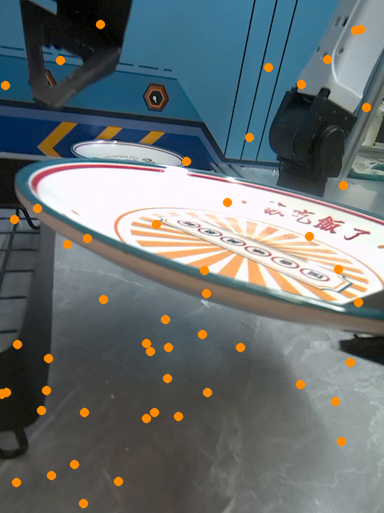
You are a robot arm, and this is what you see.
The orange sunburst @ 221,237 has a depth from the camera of 6 inches.
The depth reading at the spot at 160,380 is 8 inches.
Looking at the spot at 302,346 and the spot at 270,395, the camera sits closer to the spot at 270,395.
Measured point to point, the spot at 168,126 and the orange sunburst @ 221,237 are 24 inches apart.
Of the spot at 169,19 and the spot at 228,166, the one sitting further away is the spot at 228,166.
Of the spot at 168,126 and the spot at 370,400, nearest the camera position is the spot at 370,400.
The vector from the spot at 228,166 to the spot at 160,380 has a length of 25 inches.
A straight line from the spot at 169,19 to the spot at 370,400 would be 27 inches long.
